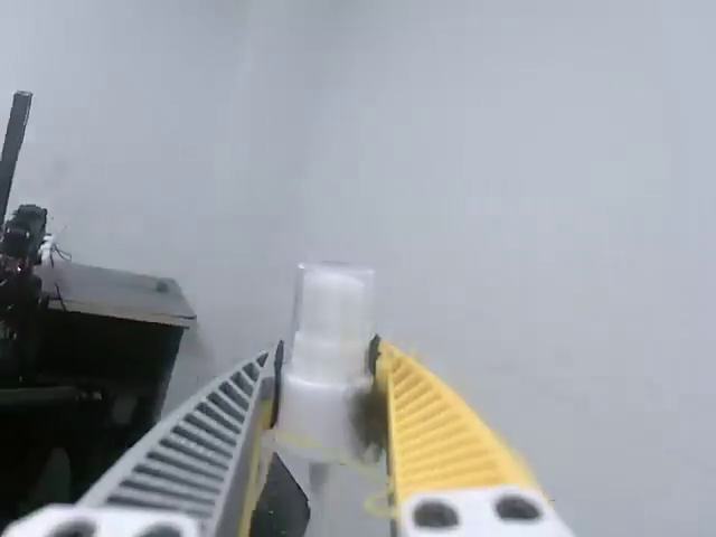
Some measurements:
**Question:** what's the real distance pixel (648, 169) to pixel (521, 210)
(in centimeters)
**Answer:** Just about 21.7 cm.

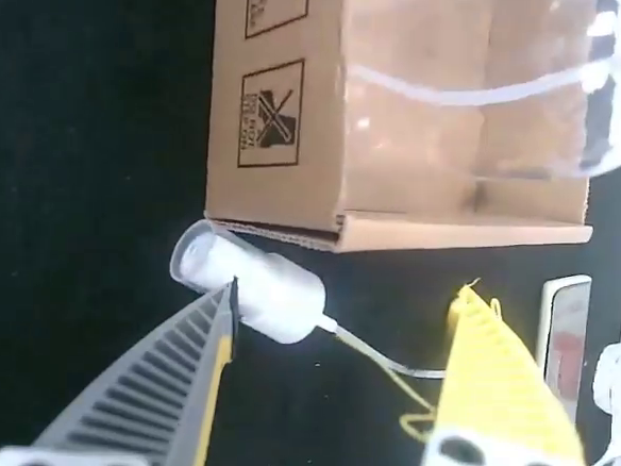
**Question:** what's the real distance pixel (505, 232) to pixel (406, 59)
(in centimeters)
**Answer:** Just about 8.8 cm.

